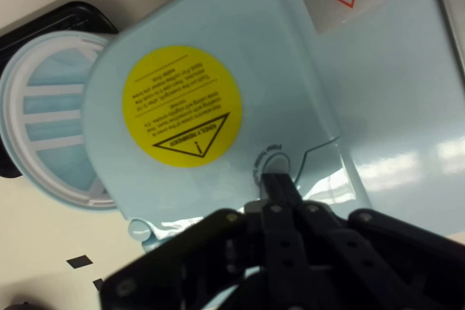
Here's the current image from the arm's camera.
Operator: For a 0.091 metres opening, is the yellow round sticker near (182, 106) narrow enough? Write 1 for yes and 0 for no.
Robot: 1
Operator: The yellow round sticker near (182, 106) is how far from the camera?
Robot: Estimated at 16.9 centimetres.
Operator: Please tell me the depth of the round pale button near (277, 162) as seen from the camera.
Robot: It's roughly 17.2 centimetres from the lens.
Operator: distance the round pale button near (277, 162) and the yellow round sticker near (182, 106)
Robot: Around 5.9 centimetres.
